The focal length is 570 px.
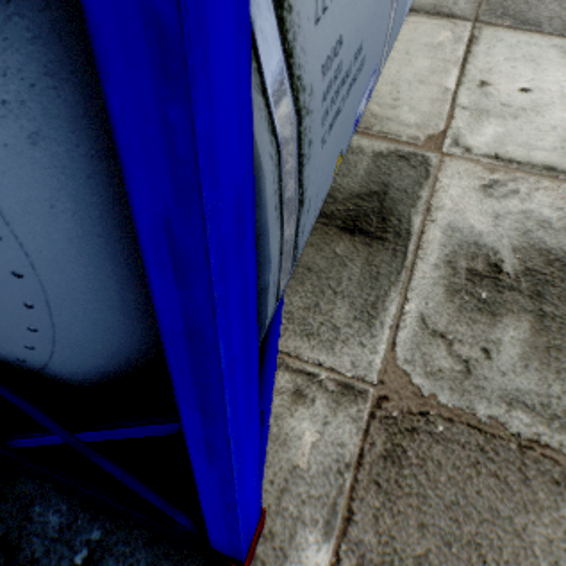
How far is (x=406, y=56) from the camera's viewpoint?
483 centimetres

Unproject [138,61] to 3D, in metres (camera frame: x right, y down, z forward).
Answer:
(-0.18, -0.28, 0.67)

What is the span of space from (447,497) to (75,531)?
5.14 ft

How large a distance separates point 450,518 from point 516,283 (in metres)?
1.38

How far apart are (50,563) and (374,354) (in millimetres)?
1689

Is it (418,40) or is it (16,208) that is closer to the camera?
(16,208)

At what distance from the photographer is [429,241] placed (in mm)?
3536

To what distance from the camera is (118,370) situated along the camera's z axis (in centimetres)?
184

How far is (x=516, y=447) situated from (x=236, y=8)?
8.55 feet

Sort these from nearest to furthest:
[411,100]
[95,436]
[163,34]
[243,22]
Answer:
1. [163,34]
2. [243,22]
3. [95,436]
4. [411,100]

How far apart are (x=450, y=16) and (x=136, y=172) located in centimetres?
540

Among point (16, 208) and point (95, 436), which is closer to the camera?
point (16, 208)

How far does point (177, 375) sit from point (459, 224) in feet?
8.96

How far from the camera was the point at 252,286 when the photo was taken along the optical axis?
126cm

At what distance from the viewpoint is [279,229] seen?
1.47 meters

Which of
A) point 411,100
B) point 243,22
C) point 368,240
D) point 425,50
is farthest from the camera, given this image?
point 425,50

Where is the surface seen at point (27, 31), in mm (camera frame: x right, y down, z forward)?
(-448, -440, 921)

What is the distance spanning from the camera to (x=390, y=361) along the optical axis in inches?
120

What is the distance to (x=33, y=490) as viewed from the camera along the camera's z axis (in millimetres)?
2643

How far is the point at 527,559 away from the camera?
2.55 m

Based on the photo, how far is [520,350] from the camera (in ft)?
10.2

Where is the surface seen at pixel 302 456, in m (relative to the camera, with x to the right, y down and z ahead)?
(0.08, 0.75, 2.76)

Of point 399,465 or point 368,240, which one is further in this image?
point 368,240
